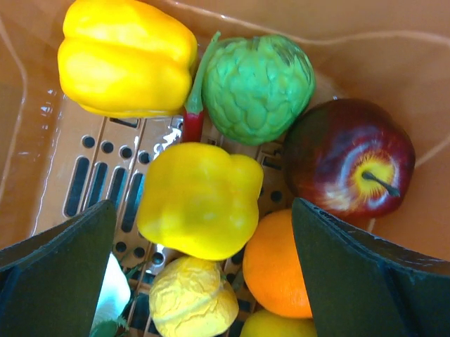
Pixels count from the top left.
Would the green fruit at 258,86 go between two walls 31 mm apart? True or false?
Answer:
False
